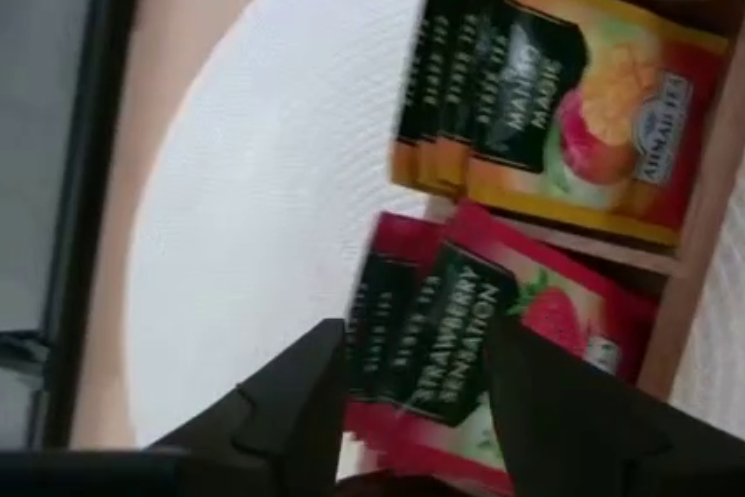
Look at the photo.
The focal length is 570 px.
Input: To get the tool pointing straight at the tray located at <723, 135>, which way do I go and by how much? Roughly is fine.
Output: The offset is 3 inches right and 1 inch up.
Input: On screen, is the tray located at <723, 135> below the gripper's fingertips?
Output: No.
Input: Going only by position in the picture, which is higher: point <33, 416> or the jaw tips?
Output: In the picture, the jaw tips appear higher than point <33, 416>.
